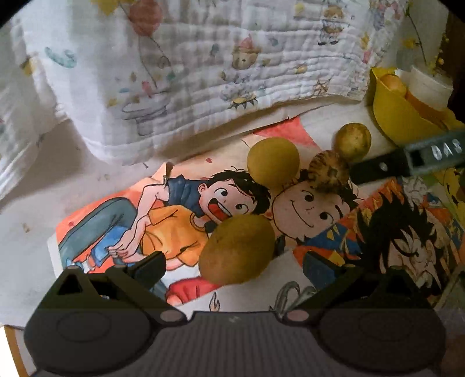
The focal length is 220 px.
Input: What width must the gripper clear to close on the round yellow fruit seen at (x=239, y=249), in centimeters? Reply in plain English.
Output: About 6.0cm.
Input: Determine whether the round yellow fruit seen at (x=239, y=249) or the brownish oval fruit seen at (x=328, y=170) is closer to the camera. Reply in plain English.
Output: The round yellow fruit is closest.
